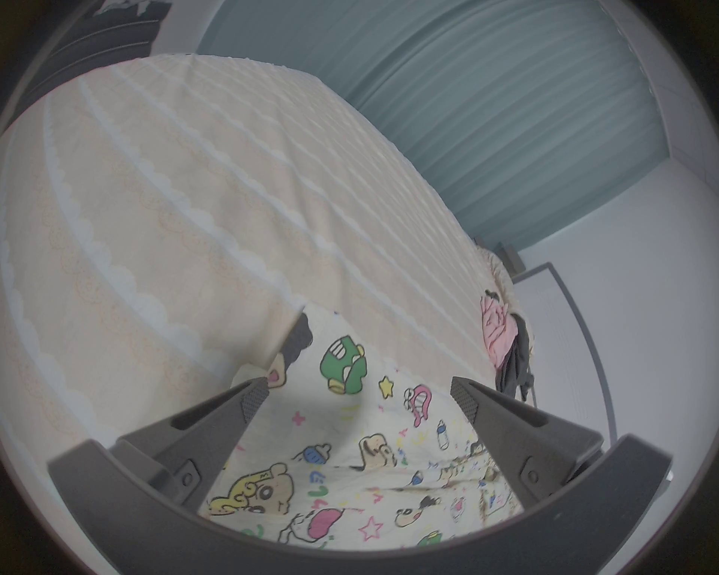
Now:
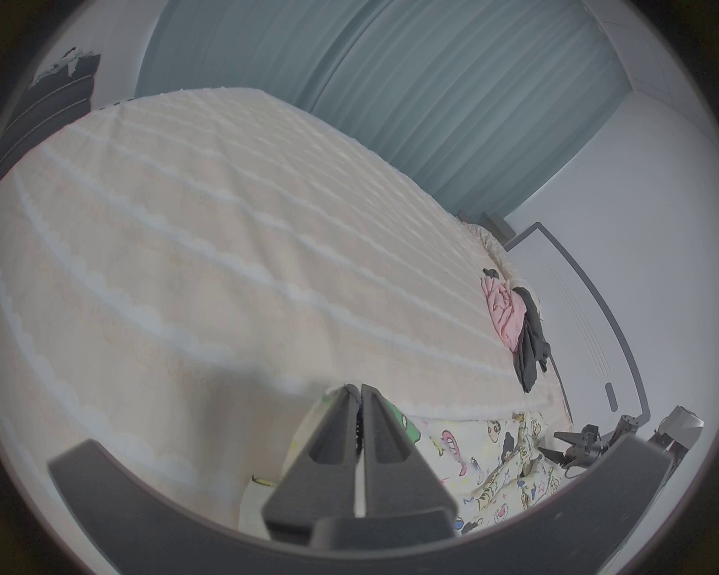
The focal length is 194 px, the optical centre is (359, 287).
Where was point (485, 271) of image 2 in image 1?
[487, 292]
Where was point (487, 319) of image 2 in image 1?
[479, 331]
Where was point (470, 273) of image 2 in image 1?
[473, 288]
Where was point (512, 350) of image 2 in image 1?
[496, 367]
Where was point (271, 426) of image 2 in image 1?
[278, 329]
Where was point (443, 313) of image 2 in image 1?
[438, 307]
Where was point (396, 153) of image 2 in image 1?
[428, 166]
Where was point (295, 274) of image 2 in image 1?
[324, 229]
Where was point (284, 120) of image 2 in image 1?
[334, 110]
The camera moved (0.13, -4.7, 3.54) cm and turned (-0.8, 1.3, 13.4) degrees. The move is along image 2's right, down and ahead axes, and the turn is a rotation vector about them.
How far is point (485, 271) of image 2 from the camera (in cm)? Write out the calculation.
Match in image 1: (487, 292)
Lens distortion: too large to triangulate
Estimated depth: about 70.1 cm
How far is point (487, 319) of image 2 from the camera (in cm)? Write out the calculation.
Match in image 1: (479, 331)
Lens distortion: too large to triangulate
Estimated depth: about 44.4 cm
